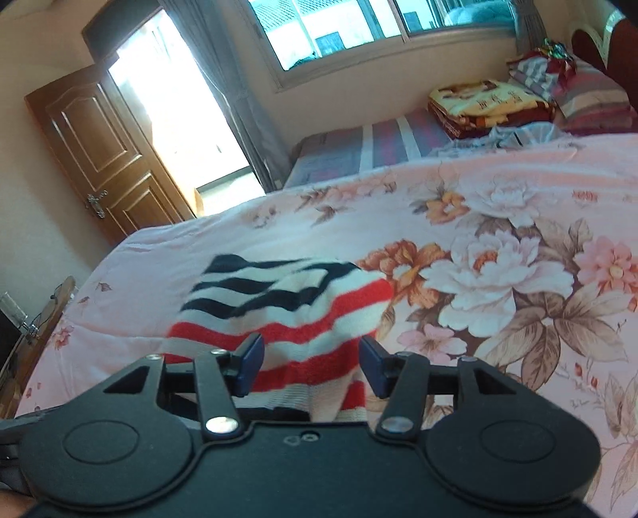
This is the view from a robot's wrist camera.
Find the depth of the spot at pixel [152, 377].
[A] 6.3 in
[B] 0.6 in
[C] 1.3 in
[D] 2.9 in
D
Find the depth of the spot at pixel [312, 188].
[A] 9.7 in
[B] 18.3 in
B
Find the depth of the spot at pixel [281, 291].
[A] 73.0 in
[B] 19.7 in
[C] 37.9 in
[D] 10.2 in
D
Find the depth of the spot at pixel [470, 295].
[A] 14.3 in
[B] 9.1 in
B
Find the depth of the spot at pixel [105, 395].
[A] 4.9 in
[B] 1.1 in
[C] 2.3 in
C
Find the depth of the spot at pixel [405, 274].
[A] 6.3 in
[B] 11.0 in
B
